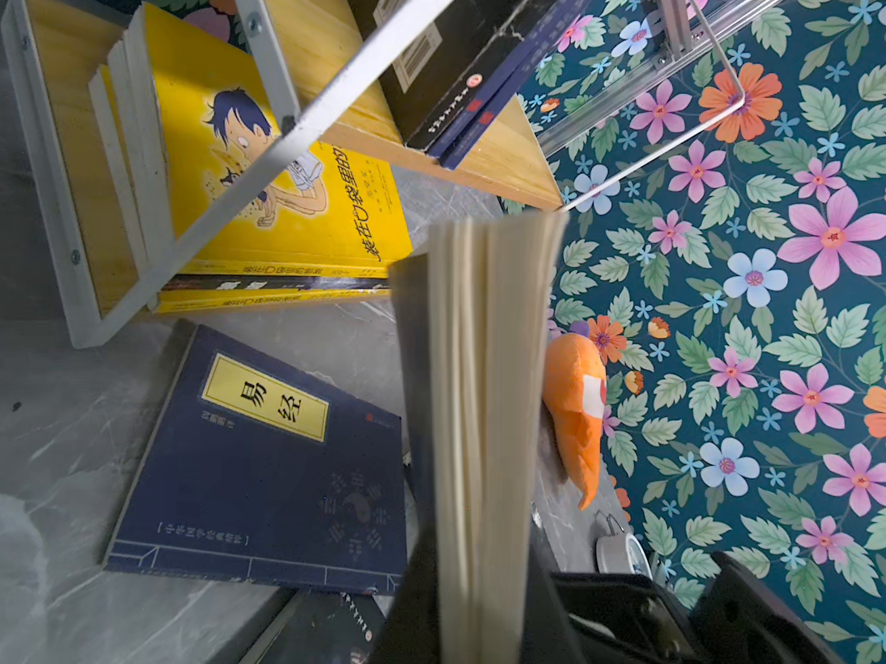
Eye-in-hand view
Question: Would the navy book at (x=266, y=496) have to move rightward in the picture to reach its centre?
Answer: Yes.

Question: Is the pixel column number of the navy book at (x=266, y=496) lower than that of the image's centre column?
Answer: Yes.

